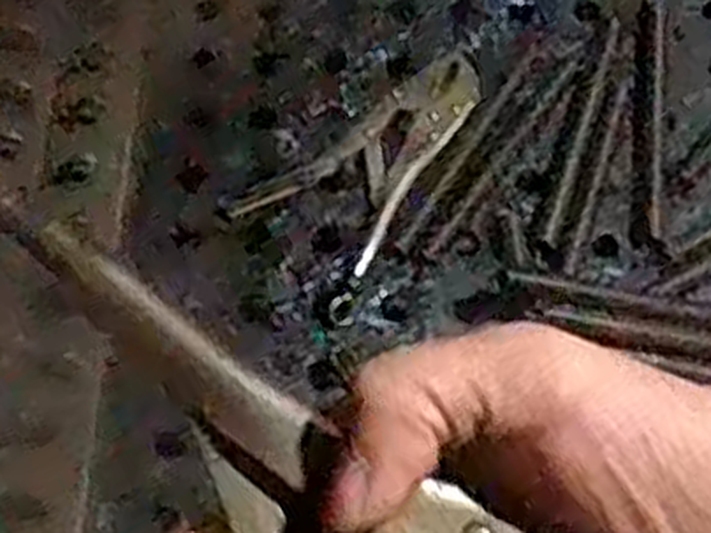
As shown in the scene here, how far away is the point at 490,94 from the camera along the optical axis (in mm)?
890

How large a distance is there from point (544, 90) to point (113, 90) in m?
0.322

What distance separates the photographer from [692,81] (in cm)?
90.3

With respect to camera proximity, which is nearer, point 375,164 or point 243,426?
point 243,426

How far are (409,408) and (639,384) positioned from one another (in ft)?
0.171

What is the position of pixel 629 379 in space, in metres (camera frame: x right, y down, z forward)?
(0.060, 0.025, 0.255)

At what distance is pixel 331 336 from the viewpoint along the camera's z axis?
80.0cm

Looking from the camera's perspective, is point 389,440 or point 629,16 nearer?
point 389,440

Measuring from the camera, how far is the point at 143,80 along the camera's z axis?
84.0 centimetres

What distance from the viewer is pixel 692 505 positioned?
0.254m

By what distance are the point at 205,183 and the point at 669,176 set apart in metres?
0.345

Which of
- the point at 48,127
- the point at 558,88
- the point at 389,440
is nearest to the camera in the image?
the point at 389,440

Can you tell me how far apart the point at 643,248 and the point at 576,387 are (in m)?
0.615

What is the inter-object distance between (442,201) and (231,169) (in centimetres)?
15.7

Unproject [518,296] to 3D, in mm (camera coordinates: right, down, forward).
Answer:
(113, 21, 805)

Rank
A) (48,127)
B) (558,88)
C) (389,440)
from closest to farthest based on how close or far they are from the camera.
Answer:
(389,440)
(48,127)
(558,88)

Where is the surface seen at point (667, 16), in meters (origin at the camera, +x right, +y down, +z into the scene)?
(0.247, -0.197, 0.921)

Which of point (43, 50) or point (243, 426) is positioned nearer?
point (243, 426)

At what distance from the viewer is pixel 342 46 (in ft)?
2.985

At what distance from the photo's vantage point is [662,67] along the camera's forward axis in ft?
2.952

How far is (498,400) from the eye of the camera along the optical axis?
248 mm

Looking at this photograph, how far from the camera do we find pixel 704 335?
0.797 m
